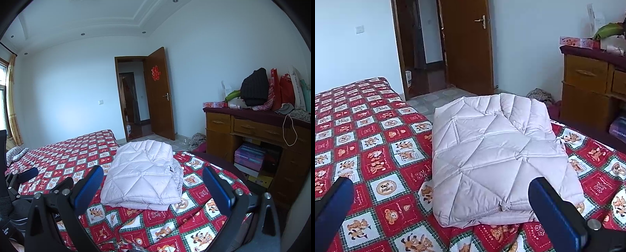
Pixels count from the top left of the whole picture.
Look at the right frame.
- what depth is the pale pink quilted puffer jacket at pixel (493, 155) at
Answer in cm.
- 36.2 centimeters.
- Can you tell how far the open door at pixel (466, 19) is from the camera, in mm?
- 2296 millimeters.
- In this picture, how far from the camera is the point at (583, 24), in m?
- 1.311 meters.
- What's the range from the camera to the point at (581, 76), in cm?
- 101.4 centimeters.
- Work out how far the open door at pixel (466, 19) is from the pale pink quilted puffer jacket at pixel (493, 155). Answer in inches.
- 92.3 inches.
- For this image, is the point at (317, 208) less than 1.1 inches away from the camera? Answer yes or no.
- No.
